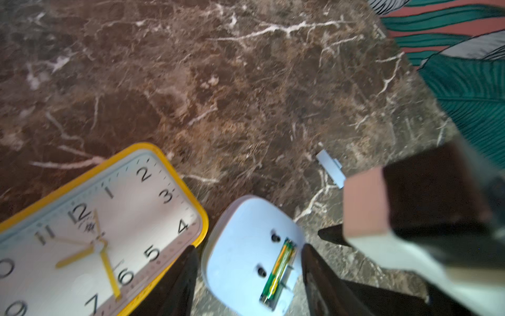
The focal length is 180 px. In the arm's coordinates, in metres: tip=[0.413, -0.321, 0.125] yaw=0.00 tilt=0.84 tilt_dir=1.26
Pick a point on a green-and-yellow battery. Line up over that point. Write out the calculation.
Green-and-yellow battery: at (272, 289)
Going straight down, the gripper lands at: (223, 238)
Gap right in the picture ≈ 0.047 m
Gap up in the picture ≈ -0.041 m
Picture right, in the arm's axes = (cos(yaw), sin(yaw)) = (cos(0.00), sin(0.00)) = (1.000, 0.000)
Picture up, in the arm's axes = (-sin(yaw), cos(yaw)) = (0.000, 1.000)
Move = gap right * picture right + gap up * picture up = 0.047 * (1.000, 0.000) + (-0.041) * (0.000, 1.000) = (0.047, -0.041) m
Goal = tip + move = (0.413, -0.321) + (0.047, -0.041) = (0.460, -0.362) m
Length of the move = sqrt(0.047^2 + (-0.041)^2) = 0.062 m
Lined up already (within 0.02 m)? 0.062 >= 0.02, so no
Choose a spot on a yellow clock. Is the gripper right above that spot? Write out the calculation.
Yellow clock: at (92, 245)
Going straight down, the gripper lands at: (223, 238)
Gap right in the picture ≈ -0.100 m
Gap up in the picture ≈ -0.001 m
Picture right, in the arm's axes = (cos(yaw), sin(yaw)) = (cos(0.00), sin(0.00)) = (1.000, 0.000)
Picture up, in the arm's axes = (-sin(yaw), cos(yaw)) = (0.000, 1.000)
Move = gap right * picture right + gap up * picture up = -0.100 * (1.000, 0.000) + (-0.001) * (0.000, 1.000) = (-0.100, -0.001) m
Goal = tip + move = (0.413, -0.321) + (-0.100, -0.001) = (0.313, -0.322) m
Length of the move = sqrt((-0.100)^2 + (-0.001)^2) = 0.100 m
Lined up (within 0.02 m)? 0.100 >= 0.02, so no
